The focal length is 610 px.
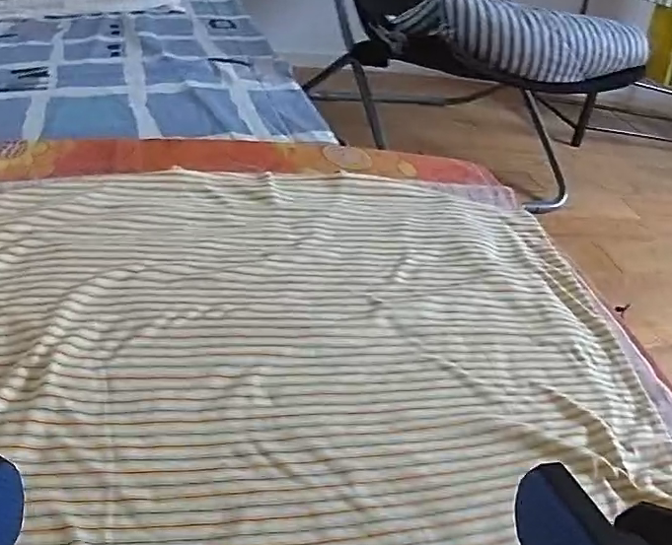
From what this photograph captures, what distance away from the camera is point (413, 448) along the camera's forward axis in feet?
1.228

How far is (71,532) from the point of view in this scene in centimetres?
27.6

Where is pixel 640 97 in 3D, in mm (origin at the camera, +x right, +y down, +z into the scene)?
(1319, -748, 2301)

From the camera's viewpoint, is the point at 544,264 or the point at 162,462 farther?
the point at 544,264

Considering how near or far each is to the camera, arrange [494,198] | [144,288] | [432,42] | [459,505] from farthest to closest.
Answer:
[432,42] > [494,198] > [144,288] > [459,505]

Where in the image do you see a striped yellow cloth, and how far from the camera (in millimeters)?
(262, 381), 393 millimeters

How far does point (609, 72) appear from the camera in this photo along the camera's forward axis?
3.773 ft

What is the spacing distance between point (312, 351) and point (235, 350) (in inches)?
2.15

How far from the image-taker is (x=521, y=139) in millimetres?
1785

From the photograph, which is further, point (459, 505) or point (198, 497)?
point (459, 505)

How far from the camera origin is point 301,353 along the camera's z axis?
422 millimetres

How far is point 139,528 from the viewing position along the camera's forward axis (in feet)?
0.950

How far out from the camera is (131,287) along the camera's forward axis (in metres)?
0.437

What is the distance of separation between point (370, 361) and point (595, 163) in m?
1.592

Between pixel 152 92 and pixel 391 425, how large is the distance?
655 mm

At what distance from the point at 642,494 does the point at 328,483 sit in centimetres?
22.7

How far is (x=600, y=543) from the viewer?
0.270 ft

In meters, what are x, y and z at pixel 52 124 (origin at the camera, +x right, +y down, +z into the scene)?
(-0.365, -0.198, 0.717)
